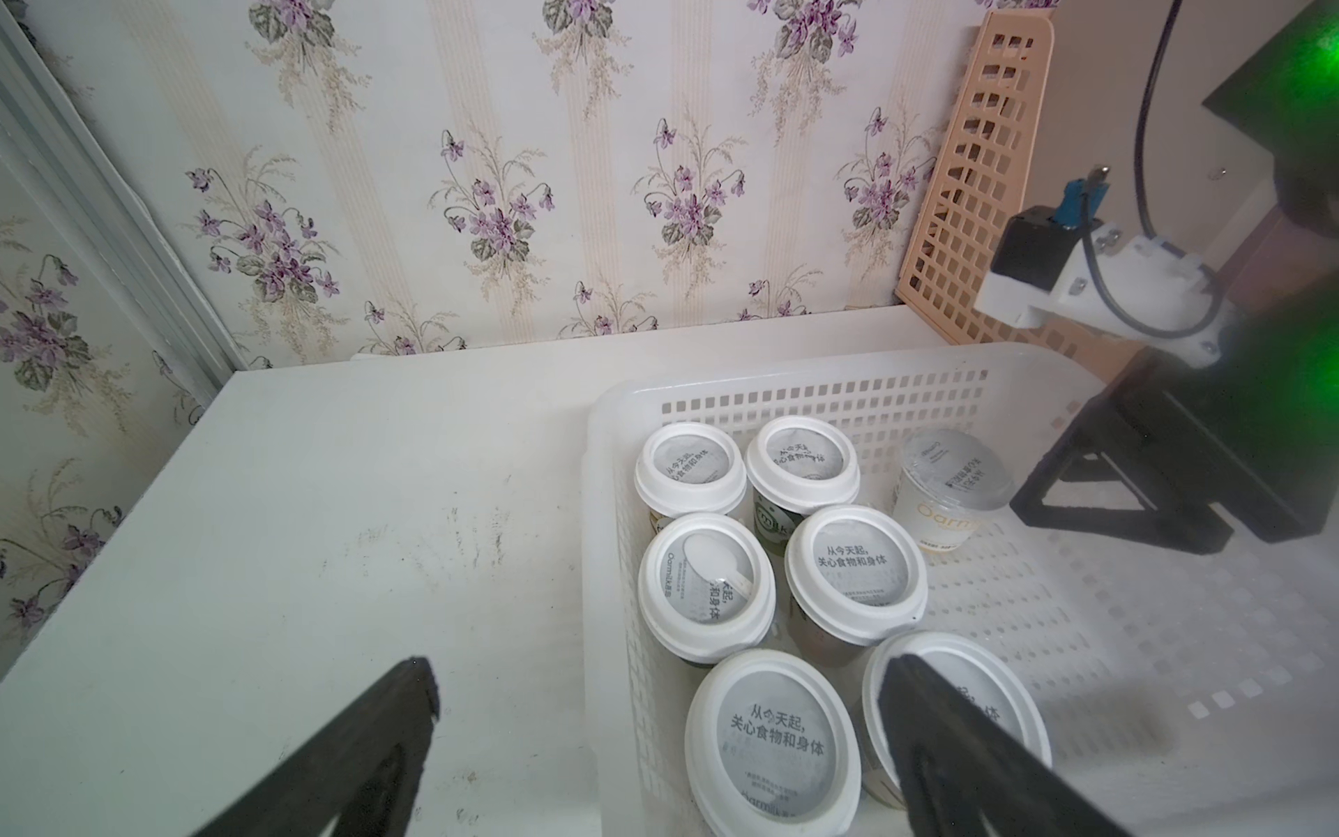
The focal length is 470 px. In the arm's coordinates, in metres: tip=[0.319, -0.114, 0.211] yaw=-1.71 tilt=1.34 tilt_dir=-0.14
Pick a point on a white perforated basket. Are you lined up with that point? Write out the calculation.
White perforated basket: pixel (1169, 655)
Where the gripper would land if it went straight down: (661, 815)
Offset right in the picture: about 0.295 m
Offset up in the picture: about 0.081 m
Picture right, in the arm's axes = (cos(yaw), sin(yaw)) = (cos(-1.71), sin(-1.71)) = (-0.139, -0.990)
Picture up, in the arm's axes = (-sin(yaw), cos(yaw)) = (0.990, -0.139)
Move = offset right * picture right + offset up * picture up = 0.295 * (-0.139, -0.990) + 0.081 * (0.990, -0.139) = (0.039, -0.303) m
New position = tip + move = (0.319, -0.114) + (0.039, -0.303) = (0.358, -0.417) m
Length of the move = sqrt(0.039^2 + (-0.303)^2) = 0.305 m
Lined up (within 0.02 m)? 0.305 >= 0.02, so no
